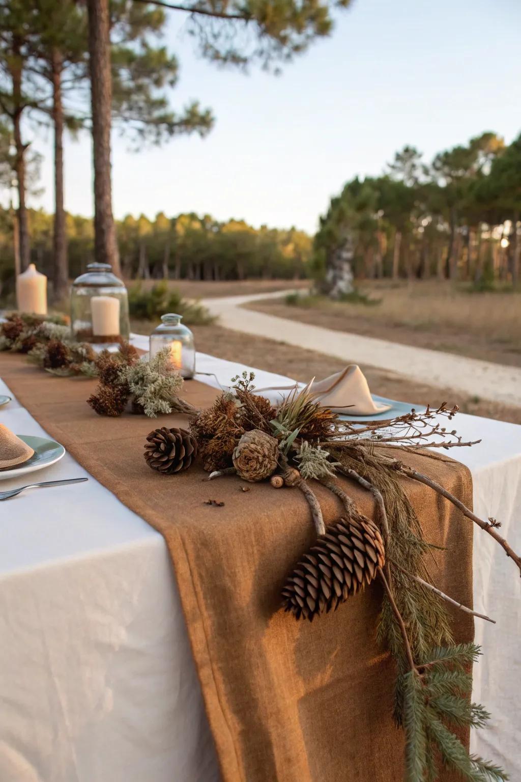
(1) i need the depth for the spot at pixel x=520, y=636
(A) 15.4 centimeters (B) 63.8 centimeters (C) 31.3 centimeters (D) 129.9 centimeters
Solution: D
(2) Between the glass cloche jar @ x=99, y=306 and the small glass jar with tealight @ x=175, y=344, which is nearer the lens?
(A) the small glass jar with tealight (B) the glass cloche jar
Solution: A
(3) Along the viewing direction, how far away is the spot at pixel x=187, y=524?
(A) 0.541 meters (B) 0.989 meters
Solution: B
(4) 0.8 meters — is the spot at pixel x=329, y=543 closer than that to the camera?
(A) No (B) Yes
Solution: A
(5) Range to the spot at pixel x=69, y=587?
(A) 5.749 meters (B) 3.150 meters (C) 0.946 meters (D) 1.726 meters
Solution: C
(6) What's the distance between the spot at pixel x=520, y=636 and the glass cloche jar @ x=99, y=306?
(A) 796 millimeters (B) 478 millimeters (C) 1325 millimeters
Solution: C
